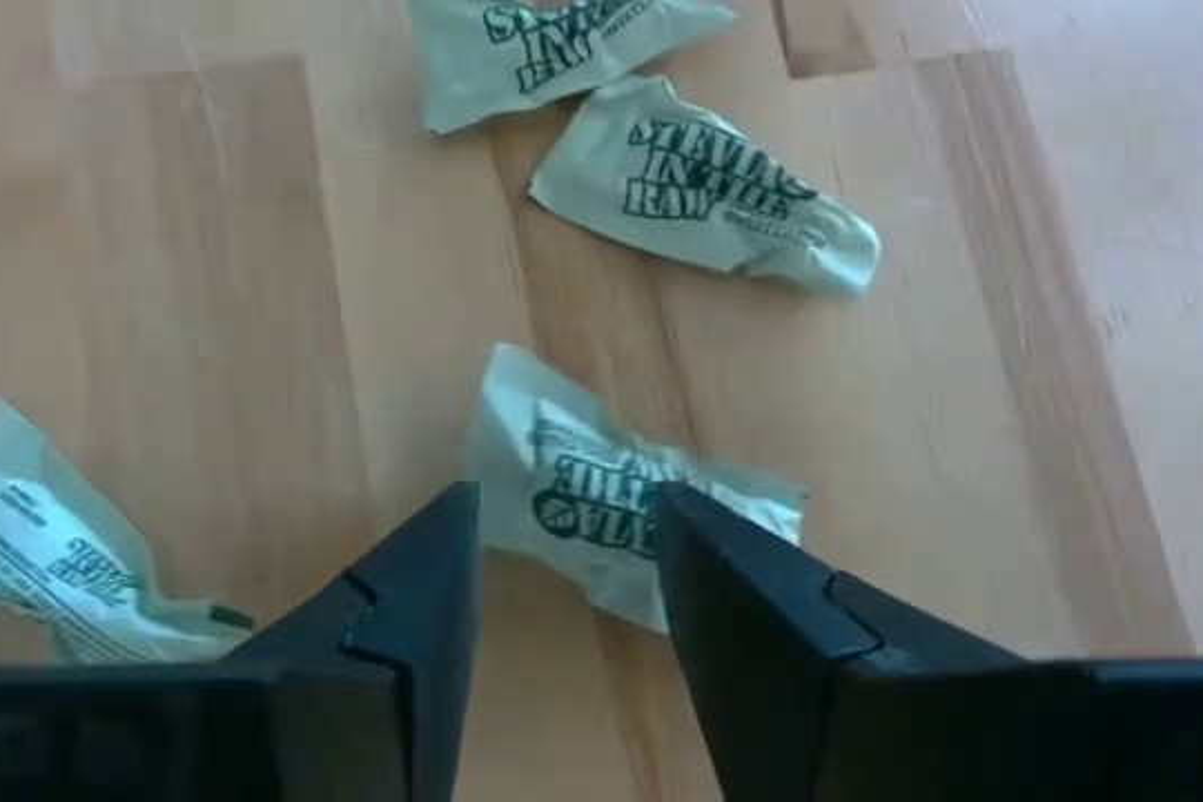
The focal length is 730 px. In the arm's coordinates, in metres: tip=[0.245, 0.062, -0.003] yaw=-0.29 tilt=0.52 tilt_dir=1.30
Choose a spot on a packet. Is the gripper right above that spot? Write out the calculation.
Packet: pixel (636, 511)
Where the gripper would land: (587, 520)
Error right in the image ≈ 0.008 m
Error up in the image ≈ 0.001 m
Image right, in the arm's axes = (cos(yaw), sin(yaw)) = (cos(-0.29), sin(-0.29)) = (0.958, -0.286)
Image up, in the arm's axes = (-sin(yaw), cos(yaw)) = (0.286, 0.958)
Move = error right × image right + error up × image up = 0.008 × (0.958, -0.286) + 0.001 × (0.286, 0.958) = (0.008, -0.001) m
New position = tip + move = (0.245, 0.062) + (0.008, -0.001) = (0.253, 0.061) m
Length of the move = √(0.008² + (-0.001)²) = 0.008 m
Lined up (within 0.02 m)? 0.008 < 0.02, so yes
